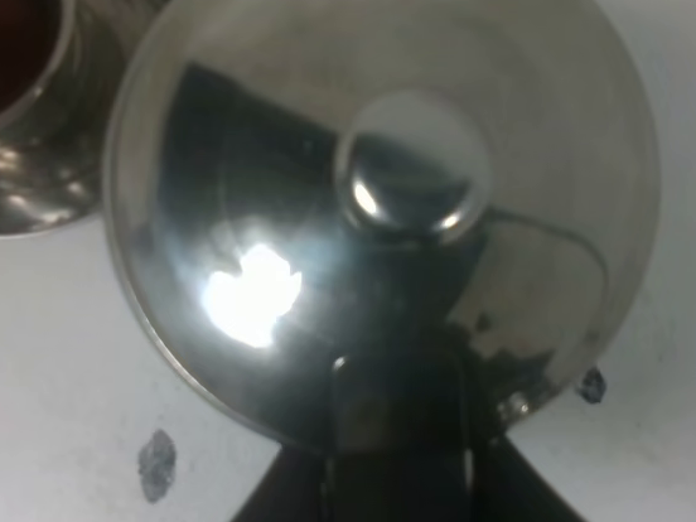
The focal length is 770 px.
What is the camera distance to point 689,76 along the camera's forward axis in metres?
0.20

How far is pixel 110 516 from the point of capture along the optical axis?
19.3cm

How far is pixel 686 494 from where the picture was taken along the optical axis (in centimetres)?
19.4

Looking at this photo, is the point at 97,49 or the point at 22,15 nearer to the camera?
the point at 22,15

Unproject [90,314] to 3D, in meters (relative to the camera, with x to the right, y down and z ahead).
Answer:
(-0.066, 0.014, 0.198)

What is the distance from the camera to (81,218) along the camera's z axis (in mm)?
198

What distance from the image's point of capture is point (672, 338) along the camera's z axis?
19.8 cm

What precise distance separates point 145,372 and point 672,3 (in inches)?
6.67

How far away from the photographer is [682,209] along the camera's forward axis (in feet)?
0.66

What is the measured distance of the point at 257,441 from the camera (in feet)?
0.64

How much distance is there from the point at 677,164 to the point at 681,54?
30 millimetres

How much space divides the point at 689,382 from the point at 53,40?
6.72 inches

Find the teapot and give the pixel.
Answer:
[382, 199]

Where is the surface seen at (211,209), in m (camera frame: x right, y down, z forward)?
(-0.022, -0.008, 0.124)

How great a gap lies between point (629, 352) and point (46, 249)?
0.15 meters

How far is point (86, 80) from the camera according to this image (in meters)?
0.19

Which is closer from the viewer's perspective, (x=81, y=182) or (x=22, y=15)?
(x=22, y=15)
